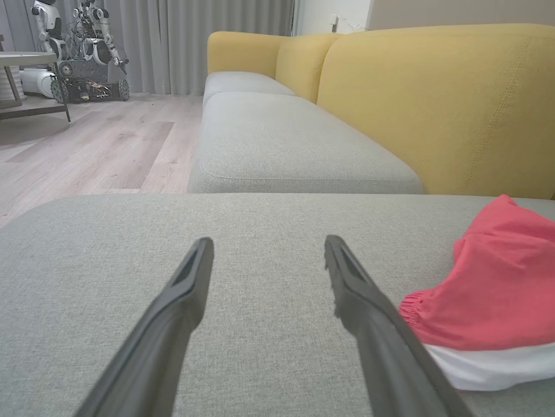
Which one is more in the foreground, the point at (464, 136) or the point at (96, 301)?
Answer: The point at (96, 301).
Give the depth of the point at (546, 99) relative to the camera.
Answer: 22.2 inches.
How far does the camera sit from the point at (110, 112)?
Answer: 93.8 inches.
